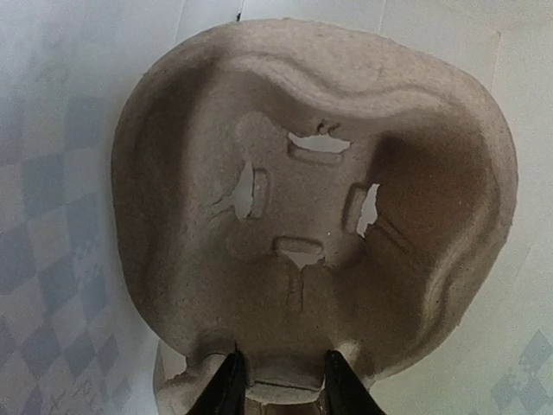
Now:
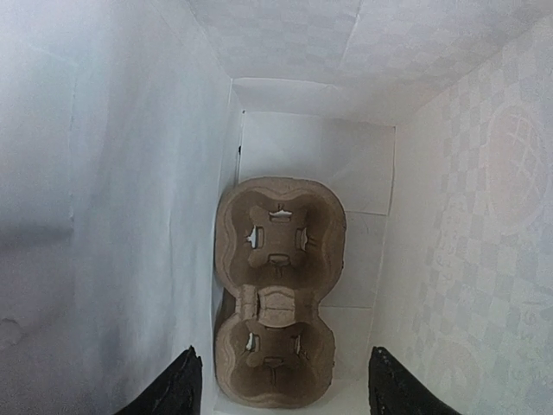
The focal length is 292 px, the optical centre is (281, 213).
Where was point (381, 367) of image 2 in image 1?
on the gripper
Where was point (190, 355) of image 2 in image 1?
on the gripper
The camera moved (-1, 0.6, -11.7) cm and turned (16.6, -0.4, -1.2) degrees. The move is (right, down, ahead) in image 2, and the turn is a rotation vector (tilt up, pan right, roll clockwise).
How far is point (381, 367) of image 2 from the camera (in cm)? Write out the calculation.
Same point in image 1: it moves with the camera, so can't triangulate
Depth by eye ≈ 7.9 cm
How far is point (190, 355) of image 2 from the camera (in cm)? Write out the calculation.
Same point in image 1: it moves with the camera, so can't triangulate
Depth by eye ≈ 8.6 cm
